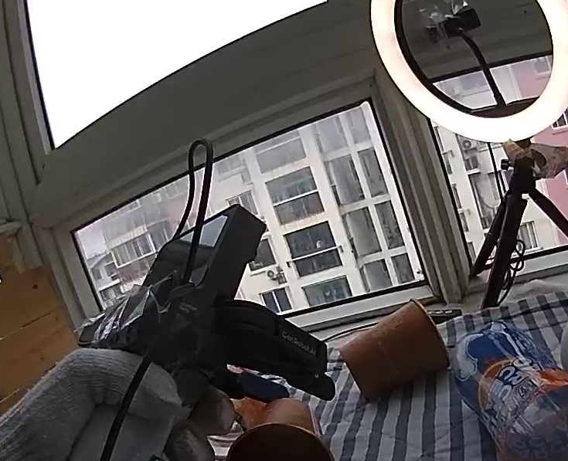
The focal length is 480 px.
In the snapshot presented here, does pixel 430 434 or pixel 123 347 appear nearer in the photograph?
pixel 123 347

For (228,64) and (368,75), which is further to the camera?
(228,64)

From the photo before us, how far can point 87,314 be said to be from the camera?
0.919m

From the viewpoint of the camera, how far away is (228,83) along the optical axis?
702mm

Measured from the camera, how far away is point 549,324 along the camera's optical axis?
16.55 inches

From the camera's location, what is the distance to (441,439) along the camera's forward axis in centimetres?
30.9

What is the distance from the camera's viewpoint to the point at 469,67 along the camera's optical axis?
1.805ft

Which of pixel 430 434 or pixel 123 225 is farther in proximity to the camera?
pixel 123 225

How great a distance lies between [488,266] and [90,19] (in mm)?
835

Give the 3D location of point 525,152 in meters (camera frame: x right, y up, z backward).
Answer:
(0.270, 0.100, -0.496)

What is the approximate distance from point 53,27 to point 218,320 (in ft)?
2.878

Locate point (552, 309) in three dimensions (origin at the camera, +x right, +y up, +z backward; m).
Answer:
(0.286, -0.077, -0.448)

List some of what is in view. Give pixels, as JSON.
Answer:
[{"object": "ring light tripod", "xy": [509, 218]}]

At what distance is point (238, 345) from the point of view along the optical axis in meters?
0.267

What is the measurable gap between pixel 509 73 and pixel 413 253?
31.4cm

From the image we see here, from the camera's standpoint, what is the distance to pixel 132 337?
0.793 feet

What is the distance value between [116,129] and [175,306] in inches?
25.16

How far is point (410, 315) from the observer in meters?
0.415
